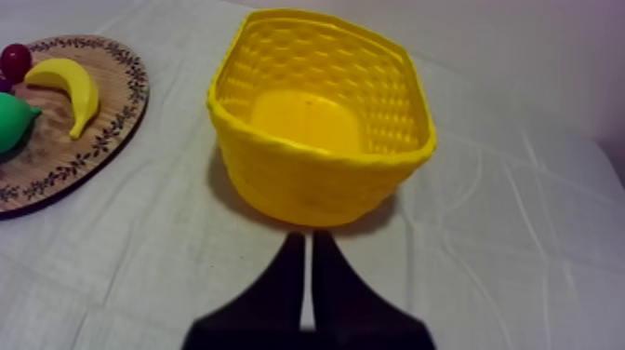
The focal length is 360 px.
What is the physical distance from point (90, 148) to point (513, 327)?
442 mm

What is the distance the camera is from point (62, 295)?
20.7cm

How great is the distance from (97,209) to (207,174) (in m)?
0.108

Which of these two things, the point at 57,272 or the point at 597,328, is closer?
the point at 57,272

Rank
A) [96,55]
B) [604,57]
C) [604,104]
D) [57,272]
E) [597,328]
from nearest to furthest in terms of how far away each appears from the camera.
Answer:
[57,272] < [597,328] < [96,55] < [604,57] < [604,104]

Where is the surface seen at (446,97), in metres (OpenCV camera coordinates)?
(0.196, -0.125, 0.539)

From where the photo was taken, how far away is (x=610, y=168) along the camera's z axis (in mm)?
595

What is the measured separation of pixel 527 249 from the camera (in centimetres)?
36.9

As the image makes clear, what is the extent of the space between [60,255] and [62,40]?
1.111 feet

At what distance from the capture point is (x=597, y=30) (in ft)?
1.654

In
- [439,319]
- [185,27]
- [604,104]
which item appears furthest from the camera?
[604,104]

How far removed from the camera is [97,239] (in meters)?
0.246

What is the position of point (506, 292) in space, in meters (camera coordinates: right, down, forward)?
(0.187, 0.119, 0.321)

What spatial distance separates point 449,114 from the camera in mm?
504

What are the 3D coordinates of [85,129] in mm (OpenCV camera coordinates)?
(-238, -46, 304)

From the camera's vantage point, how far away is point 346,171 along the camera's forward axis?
0.238 metres

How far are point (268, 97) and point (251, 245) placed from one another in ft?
0.635

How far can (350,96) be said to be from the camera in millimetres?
429

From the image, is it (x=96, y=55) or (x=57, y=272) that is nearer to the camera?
(x=57, y=272)

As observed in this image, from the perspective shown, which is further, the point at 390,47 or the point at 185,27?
the point at 185,27

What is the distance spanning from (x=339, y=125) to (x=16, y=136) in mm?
354

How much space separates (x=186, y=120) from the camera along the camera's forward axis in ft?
1.176

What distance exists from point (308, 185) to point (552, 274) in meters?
0.320
